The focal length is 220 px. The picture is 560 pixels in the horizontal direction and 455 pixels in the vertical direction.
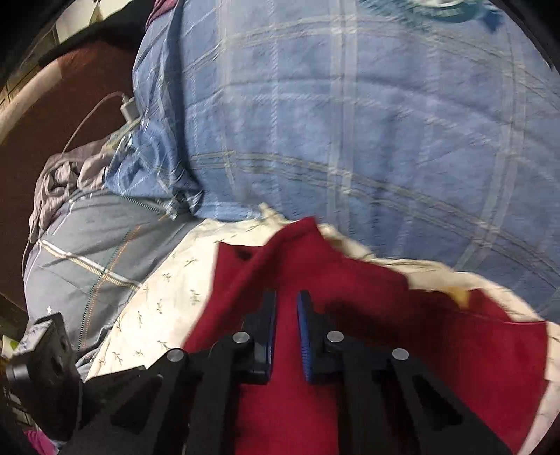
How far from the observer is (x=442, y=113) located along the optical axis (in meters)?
0.126

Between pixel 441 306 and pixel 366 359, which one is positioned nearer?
pixel 366 359

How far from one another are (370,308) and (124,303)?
0.320 m

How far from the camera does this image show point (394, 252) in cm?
21.8

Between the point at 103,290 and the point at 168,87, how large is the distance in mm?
347

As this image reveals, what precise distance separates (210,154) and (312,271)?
0.240 meters

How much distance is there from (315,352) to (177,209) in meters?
0.355

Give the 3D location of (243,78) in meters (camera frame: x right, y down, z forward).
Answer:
(-0.050, -0.200, 0.212)

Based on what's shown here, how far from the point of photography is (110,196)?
286mm

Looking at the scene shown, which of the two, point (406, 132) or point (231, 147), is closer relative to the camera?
point (406, 132)

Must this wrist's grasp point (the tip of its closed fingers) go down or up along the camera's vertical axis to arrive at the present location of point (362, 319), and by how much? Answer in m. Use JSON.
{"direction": "down", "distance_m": 0.026}

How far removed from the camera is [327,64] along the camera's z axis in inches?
6.25

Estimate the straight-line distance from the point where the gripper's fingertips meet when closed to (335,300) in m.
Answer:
0.054

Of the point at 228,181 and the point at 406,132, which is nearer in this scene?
the point at 406,132

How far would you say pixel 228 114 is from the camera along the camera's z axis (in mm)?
249

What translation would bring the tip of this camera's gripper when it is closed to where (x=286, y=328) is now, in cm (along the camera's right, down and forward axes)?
(0.1, 3.1, 2.0)

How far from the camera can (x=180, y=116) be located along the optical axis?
28.1 cm

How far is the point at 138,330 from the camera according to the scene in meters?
0.206

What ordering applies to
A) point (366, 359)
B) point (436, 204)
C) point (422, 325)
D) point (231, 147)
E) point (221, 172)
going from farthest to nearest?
1. point (221, 172)
2. point (231, 147)
3. point (436, 204)
4. point (422, 325)
5. point (366, 359)

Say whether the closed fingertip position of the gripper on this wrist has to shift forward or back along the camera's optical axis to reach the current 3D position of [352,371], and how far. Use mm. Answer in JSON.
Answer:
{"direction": "back", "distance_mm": 71}

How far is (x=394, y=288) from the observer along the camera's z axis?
15.8 centimetres

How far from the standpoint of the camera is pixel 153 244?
12.45 inches

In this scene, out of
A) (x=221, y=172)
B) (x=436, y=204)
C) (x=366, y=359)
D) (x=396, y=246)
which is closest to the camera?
(x=366, y=359)

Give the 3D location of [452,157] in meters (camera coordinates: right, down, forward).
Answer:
(0.152, -0.073, 0.139)

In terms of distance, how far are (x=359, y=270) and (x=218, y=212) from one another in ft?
0.816

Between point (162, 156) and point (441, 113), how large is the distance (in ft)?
1.302

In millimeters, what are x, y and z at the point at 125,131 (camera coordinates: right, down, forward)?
(-338, -228, 322)
